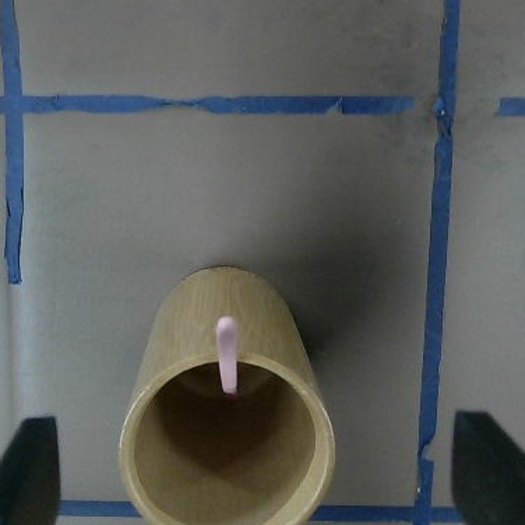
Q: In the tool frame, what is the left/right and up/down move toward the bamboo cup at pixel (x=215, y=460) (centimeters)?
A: 0.7 to the left, 8.1 down
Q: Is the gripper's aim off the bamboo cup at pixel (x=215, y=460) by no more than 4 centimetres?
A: no
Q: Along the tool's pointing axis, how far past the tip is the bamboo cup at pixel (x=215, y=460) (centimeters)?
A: 14.2
